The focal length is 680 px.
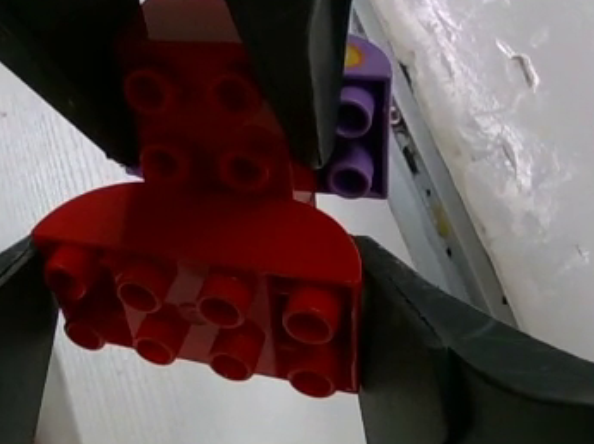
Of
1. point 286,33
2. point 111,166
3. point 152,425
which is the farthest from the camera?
point 111,166

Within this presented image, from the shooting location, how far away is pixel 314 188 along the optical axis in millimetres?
138

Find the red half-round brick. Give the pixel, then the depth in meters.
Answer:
(205,272), 0.123 meters

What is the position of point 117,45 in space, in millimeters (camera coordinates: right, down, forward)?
(-31, -31, 113)

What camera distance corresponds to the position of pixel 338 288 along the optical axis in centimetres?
12.0

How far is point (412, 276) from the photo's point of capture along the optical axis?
0.387ft

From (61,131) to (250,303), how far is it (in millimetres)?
260

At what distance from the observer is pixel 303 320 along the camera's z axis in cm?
12.3

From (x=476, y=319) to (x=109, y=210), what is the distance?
0.07 metres

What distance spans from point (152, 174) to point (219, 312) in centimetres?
2.9

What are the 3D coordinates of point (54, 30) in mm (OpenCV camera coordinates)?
(-37, -29, 98)

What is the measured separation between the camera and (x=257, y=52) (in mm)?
93

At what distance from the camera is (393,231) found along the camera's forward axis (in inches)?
13.38

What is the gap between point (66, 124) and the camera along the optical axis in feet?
1.14

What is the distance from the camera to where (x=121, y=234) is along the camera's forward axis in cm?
12.5

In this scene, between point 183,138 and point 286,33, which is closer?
point 286,33

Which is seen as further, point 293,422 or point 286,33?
point 293,422

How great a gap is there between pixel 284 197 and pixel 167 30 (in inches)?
1.50
